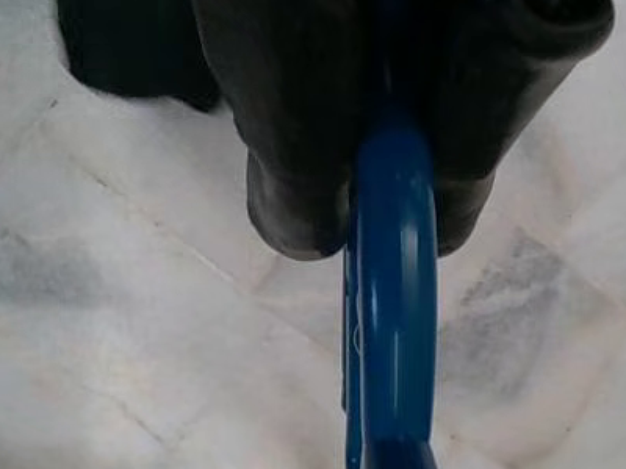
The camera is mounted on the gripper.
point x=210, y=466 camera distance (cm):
66.8
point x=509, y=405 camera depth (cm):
71.2
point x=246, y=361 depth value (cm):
67.2
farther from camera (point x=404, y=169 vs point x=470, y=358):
point x=470, y=358
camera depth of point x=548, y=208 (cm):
72.5
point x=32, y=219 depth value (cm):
64.5
